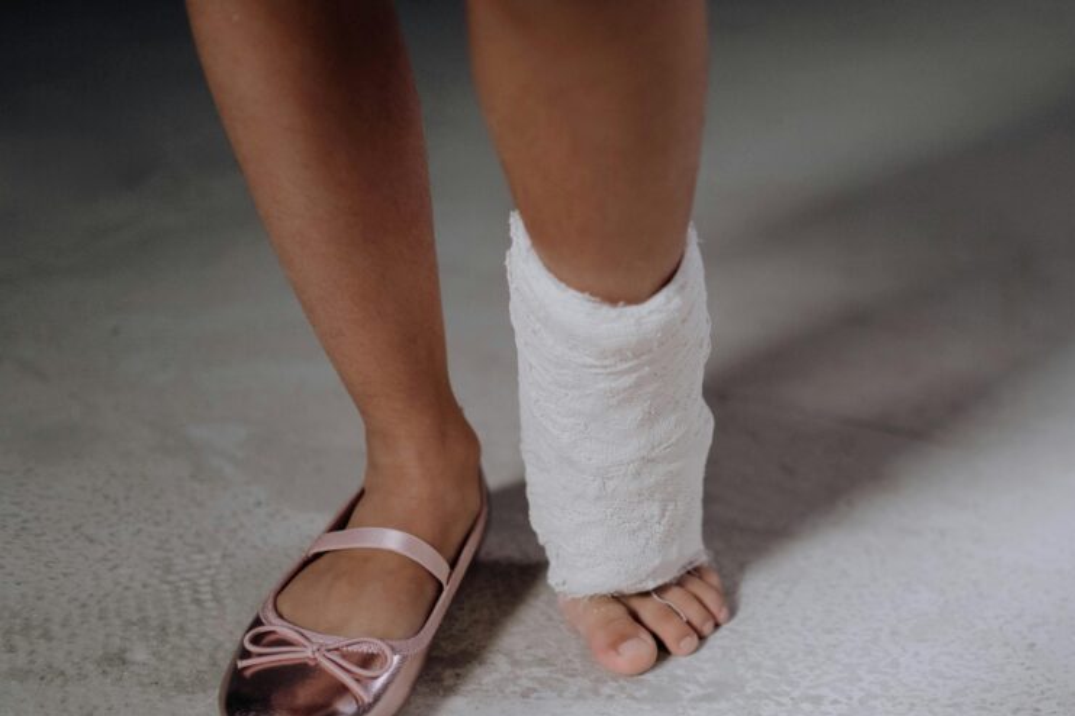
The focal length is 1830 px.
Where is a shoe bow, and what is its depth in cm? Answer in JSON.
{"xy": [316, 655], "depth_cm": 78.2}
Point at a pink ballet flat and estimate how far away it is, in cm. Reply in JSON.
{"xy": [332, 671], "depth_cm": 77.8}
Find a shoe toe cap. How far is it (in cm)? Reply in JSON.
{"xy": [287, 712], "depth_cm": 76.3}
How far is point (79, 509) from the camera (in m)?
0.905
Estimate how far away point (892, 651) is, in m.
0.843
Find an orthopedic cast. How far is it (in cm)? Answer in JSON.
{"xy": [612, 422], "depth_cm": 76.0}
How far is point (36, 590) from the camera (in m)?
0.855
